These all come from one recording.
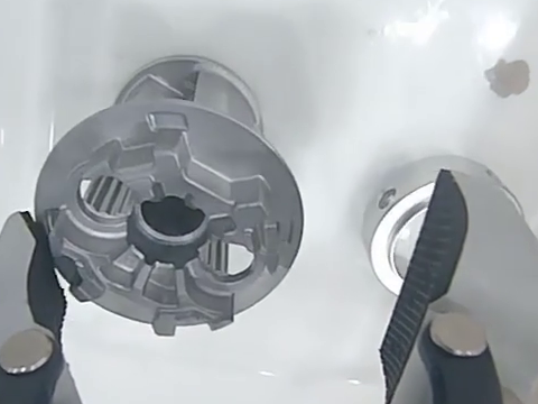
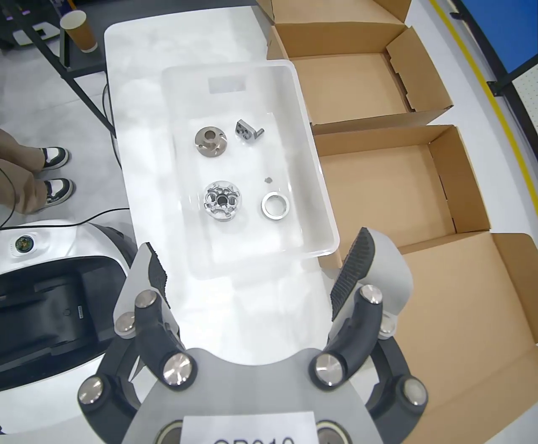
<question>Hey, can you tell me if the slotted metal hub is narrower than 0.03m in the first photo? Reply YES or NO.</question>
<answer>NO.</answer>
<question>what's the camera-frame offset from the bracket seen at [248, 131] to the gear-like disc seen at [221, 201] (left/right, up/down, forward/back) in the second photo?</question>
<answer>0.038m left / 0.133m down / 0.055m back.</answer>
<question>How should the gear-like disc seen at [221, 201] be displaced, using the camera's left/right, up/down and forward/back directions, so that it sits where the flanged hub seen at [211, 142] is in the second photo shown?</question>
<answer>0.026m left / 0.108m up / 0.044m forward.</answer>
